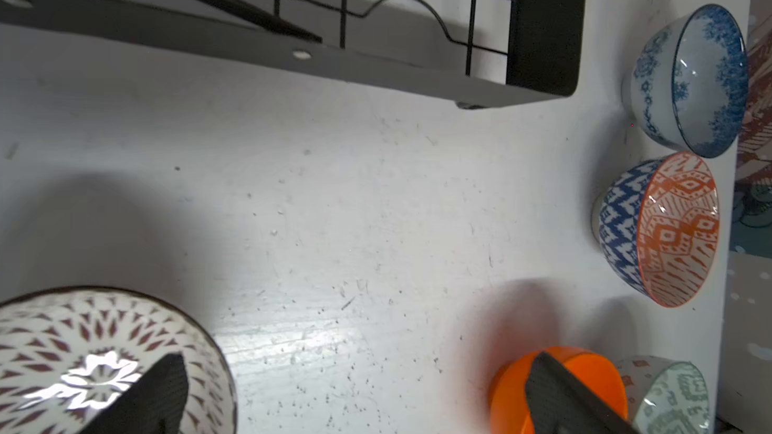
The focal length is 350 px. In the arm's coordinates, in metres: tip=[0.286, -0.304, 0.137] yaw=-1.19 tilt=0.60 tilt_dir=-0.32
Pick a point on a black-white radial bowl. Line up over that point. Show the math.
Black-white radial bowl: at (15, 383)
Spot straight below the gripper: (265, 256)
Offset right in the picture ≈ -0.112 m
Offset up in the picture ≈ -0.041 m
Picture right, in the arm's axes = (cos(yaw), sin(yaw)) = (cos(-1.19), sin(-1.19)) = (0.372, -0.928)
Picture up, in the arm's axes = (-sin(yaw), cos(yaw)) = (0.928, 0.372)
Move = offset right · picture right + offset up · picture up = -0.112 · (0.372, -0.928) + (-0.041) · (0.928, 0.372) = (-0.080, 0.089) m
New position = tip + move = (0.286, -0.304) + (-0.080, 0.089) = (0.206, -0.215) m
Distance to move = √((-0.080)² + 0.089²) = 0.120 m
Lined up before the move (within 0.02 m)? 0.120 ≥ 0.02, so no
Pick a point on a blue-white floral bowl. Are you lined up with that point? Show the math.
Blue-white floral bowl: at (687, 78)
Spot straight below the gripper: (265, 256)
Offset right in the picture ≈ 0.394 m
Offset up in the picture ≈ 0.125 m
Picture right, in the arm's axes = (cos(yaw), sin(yaw)) = (cos(-1.19), sin(-1.19)) = (0.372, -0.928)
Picture up, in the arm's axes = (-sin(yaw), cos(yaw)) = (0.928, 0.372)
Move = offset right · picture right + offset up · picture up = 0.394 · (0.372, -0.928) + 0.125 · (0.928, 0.372) = (0.263, -0.319) m
New position = tip + move = (0.286, -0.304) + (0.263, -0.319) = (0.549, -0.623) m
Distance to move = √(0.263² + (-0.319)²) = 0.413 m
Lined up (within 0.02 m)? 0.413 ≥ 0.02, so no
